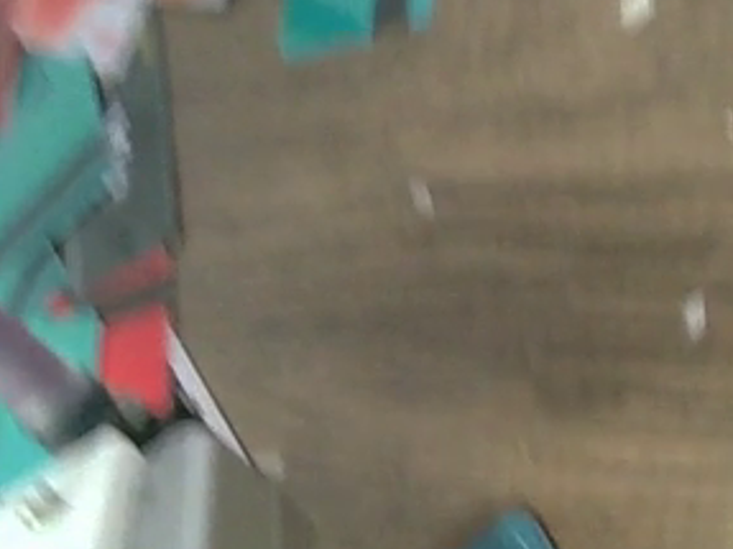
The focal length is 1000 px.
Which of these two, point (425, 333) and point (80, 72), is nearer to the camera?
point (425, 333)

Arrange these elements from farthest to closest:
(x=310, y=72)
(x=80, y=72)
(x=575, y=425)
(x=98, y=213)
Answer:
(x=80, y=72)
(x=98, y=213)
(x=310, y=72)
(x=575, y=425)

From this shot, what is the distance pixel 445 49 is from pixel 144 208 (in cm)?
11.4

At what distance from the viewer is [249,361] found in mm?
262

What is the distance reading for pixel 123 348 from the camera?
0.300 m

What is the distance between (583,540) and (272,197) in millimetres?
129

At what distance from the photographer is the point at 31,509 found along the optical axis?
13.5 centimetres

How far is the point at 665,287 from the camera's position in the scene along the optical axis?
181 mm

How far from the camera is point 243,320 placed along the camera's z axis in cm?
26.6

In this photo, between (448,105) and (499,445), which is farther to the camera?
(448,105)

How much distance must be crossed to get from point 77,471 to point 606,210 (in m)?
0.110

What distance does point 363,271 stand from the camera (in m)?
0.239

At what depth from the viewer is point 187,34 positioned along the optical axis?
31.3cm

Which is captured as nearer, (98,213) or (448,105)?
(448,105)

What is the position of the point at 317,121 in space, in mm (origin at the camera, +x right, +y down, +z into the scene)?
(-11, -38, 262)

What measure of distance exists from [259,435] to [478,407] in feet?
0.228

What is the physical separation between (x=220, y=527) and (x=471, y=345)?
0.097 m

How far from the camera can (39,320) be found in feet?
1.101

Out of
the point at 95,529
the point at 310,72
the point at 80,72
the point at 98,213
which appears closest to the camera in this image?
the point at 95,529

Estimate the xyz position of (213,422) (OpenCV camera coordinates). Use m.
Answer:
(-0.039, 0.039, 0.265)

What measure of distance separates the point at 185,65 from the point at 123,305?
7.3 centimetres

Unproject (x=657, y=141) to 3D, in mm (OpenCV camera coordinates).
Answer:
(56, -26, 189)

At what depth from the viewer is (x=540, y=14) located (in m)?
0.217
